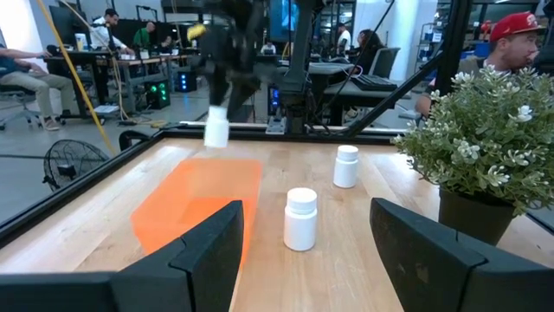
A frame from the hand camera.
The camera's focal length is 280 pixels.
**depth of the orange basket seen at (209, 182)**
459 mm.

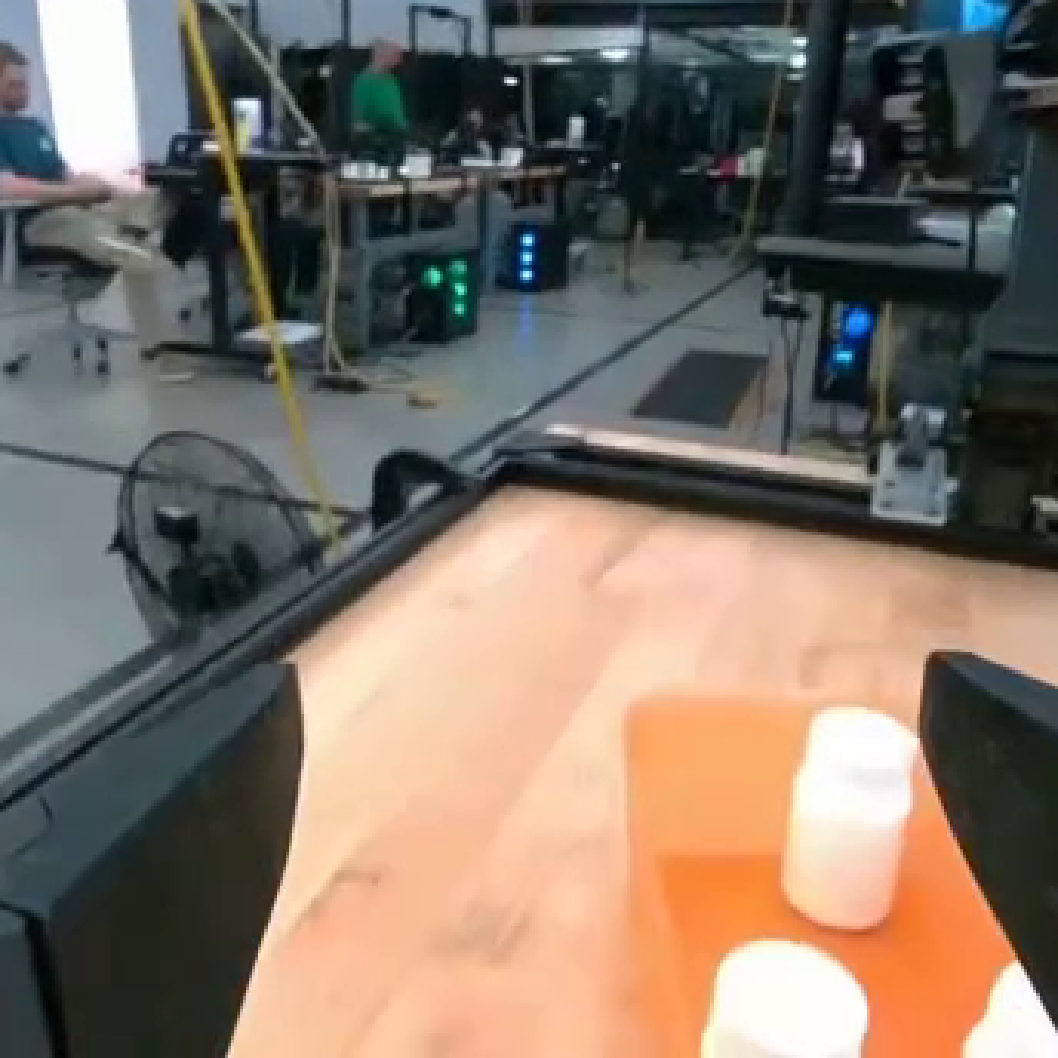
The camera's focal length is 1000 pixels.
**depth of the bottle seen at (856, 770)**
339 mm.

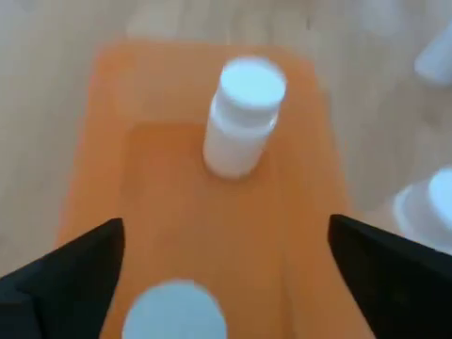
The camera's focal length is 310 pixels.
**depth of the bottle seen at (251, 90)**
161 mm.

